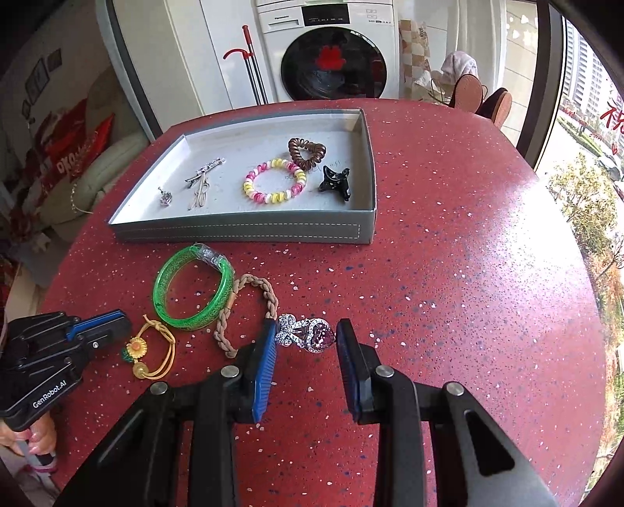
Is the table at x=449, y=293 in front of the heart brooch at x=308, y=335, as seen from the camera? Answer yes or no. no
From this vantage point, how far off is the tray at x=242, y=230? roughly 19.0 cm
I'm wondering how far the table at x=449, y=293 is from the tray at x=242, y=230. roughly 16.8 cm
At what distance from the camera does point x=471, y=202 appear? roughly 19.6 cm
